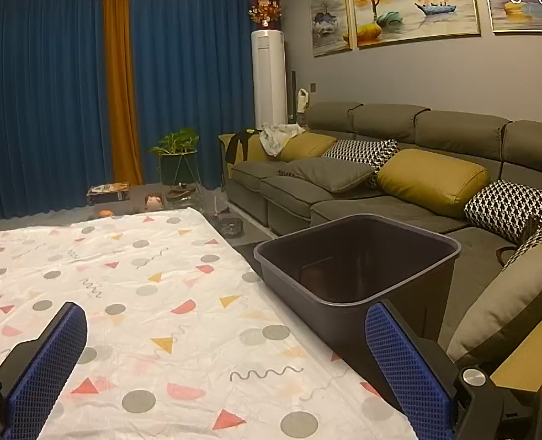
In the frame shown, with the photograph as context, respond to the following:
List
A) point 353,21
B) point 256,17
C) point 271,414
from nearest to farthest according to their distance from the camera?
point 271,414, point 353,21, point 256,17

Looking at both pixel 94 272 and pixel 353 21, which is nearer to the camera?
pixel 94 272

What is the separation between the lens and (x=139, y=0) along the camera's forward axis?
2.768 metres

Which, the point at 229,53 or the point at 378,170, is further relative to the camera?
the point at 229,53

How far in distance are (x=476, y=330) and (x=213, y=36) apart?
3.582 m

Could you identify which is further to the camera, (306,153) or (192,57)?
(192,57)

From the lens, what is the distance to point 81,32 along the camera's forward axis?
8.549 feet

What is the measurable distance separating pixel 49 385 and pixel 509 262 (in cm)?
101.8

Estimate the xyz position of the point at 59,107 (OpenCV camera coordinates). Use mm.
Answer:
(-2014, -1097, 2711)

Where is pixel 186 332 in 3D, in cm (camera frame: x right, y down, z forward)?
(-9.5, 13.3, 37.5)

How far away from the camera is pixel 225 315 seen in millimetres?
414

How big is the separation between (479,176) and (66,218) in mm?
3187

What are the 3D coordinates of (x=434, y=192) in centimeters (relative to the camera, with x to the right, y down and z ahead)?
(82.9, -13.4, 157.8)

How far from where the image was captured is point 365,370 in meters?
0.327

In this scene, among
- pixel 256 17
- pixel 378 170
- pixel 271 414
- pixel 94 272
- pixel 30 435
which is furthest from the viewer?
pixel 256 17

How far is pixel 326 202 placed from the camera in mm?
1792

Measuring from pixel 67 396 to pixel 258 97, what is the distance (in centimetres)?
351.0

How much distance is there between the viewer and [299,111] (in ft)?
11.284

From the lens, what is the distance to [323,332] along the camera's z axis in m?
0.355

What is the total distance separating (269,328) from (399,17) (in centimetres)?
250.6

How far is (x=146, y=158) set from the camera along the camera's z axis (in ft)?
10.707

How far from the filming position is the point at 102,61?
9.161ft

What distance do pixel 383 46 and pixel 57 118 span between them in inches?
118.06
